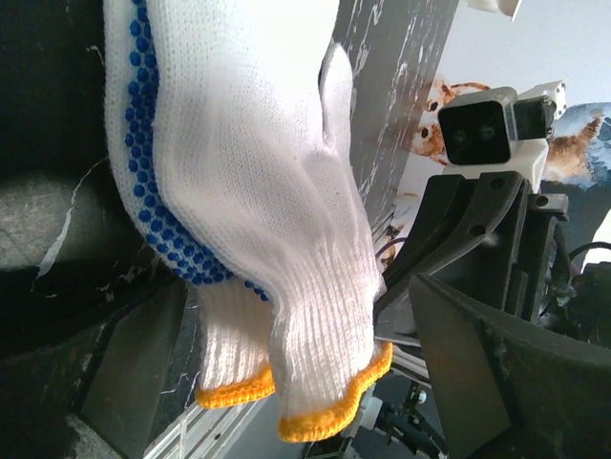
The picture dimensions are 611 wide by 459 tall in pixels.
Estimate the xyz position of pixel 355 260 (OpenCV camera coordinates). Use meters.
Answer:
(0.021, 0.010, 0.140)

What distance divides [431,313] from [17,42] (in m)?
0.129

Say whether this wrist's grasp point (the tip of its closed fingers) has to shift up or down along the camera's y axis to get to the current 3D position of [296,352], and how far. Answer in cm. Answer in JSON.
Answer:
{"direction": "down", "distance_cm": 1.9}

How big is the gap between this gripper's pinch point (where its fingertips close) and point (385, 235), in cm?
61.0

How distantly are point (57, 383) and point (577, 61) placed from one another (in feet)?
2.431

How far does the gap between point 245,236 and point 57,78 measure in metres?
0.059

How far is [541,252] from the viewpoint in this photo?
0.199 metres

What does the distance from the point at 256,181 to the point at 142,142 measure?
0.112 ft

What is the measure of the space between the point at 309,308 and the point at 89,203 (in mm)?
72

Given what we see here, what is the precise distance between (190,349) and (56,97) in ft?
0.440

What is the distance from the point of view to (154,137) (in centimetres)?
9.6

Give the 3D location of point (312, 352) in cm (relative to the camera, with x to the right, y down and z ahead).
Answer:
(0.5, 3.8, 12.0)

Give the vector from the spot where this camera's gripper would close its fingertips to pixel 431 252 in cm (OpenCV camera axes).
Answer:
(6.7, -0.9, 3.7)

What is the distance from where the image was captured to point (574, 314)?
23.3 centimetres

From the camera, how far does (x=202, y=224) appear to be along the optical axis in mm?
102

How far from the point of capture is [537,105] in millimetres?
214

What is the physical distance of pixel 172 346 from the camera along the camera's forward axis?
0.134m

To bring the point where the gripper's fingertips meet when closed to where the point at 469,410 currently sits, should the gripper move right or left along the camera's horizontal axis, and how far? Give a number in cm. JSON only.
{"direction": "right", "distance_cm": 4.5}

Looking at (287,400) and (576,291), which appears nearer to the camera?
(287,400)

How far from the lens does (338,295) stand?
130mm

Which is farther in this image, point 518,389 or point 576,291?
point 576,291

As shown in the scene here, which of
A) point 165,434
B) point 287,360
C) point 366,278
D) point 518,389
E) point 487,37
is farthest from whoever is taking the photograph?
point 487,37

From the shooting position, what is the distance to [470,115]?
0.754ft

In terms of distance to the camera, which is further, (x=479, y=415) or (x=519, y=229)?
(x=519, y=229)

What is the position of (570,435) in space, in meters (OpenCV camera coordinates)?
(0.046, 0.034, 0.062)

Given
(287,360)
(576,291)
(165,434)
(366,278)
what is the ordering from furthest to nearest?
(576,291) → (165,434) → (366,278) → (287,360)

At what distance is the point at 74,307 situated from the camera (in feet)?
0.361
